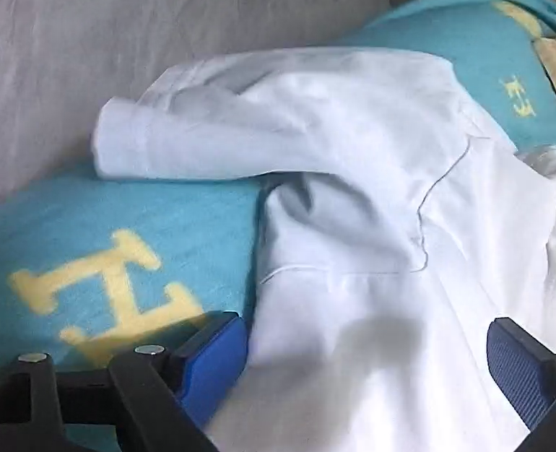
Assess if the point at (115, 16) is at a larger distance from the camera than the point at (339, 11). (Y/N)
N
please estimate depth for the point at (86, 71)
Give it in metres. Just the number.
0.571
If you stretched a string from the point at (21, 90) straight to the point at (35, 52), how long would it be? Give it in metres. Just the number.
0.048
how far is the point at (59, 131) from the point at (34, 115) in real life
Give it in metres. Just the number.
0.034
